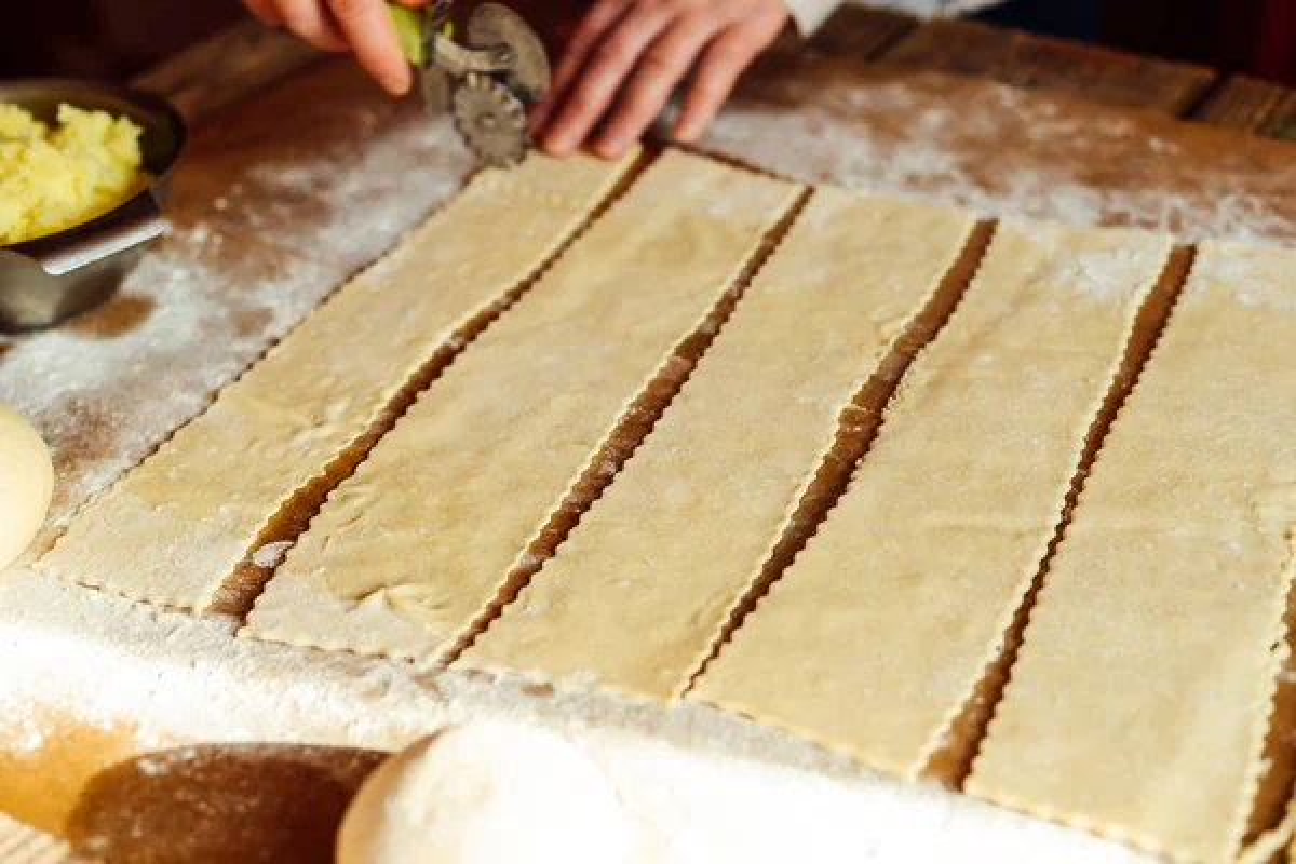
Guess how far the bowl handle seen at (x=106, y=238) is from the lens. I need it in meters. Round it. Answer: It's roughly 1.06 meters from the lens.
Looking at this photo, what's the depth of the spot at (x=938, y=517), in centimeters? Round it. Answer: Maybe 100 centimeters.
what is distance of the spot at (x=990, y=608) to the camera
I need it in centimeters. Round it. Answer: Close to 95 centimeters.
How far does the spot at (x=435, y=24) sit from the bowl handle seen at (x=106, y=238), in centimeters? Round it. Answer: Roughly 25 centimeters in a straight line.
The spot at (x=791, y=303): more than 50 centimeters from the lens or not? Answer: Yes
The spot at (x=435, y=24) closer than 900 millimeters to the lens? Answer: No
